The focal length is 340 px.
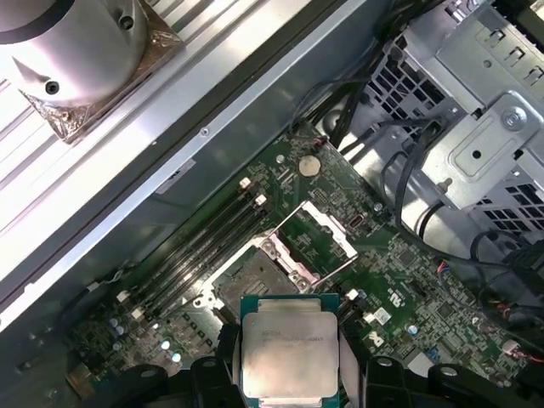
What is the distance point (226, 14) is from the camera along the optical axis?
1.154ft

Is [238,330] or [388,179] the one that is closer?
[238,330]

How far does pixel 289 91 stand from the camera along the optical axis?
0.732 ft

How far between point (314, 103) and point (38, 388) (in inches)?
12.39

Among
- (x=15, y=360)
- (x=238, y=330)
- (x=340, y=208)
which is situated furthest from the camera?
(x=340, y=208)

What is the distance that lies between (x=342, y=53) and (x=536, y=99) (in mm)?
138

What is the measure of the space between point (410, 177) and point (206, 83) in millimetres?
226

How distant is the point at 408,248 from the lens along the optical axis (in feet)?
1.013

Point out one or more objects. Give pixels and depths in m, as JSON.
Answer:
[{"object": "cpu", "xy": [288, 352], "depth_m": 0.150}]

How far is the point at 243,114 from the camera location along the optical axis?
0.577 ft

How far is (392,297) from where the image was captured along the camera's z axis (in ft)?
1.004

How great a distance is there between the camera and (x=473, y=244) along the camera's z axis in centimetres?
29.7

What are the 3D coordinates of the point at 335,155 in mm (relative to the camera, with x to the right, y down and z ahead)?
(61, -49, 315)

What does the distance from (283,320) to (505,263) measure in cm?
21.1

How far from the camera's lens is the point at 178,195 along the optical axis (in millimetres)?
243

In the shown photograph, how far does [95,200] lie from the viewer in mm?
165

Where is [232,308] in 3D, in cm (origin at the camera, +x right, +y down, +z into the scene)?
(-3.4, 9.0, 30.4)

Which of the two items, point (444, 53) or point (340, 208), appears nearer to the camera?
point (444, 53)
